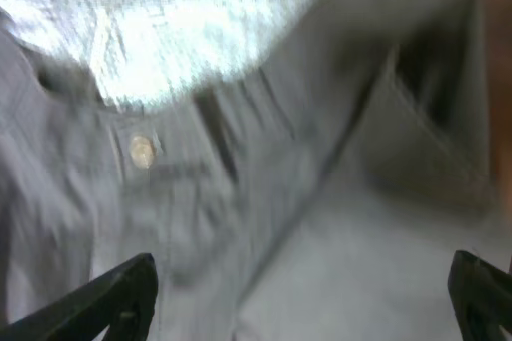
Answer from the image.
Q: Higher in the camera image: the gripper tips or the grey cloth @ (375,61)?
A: In the camera image, the grey cloth @ (375,61) appears higher than the gripper tips.
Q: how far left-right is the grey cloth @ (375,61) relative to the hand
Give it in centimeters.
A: 4.1 centimeters right, more or less.
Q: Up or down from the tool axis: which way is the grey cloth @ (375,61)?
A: It's up in the gripper's frame.
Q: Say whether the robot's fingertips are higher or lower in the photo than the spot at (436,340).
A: The robot's fingertips are higher in the photo.
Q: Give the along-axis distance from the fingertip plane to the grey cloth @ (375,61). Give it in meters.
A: 0.115 meters or so.
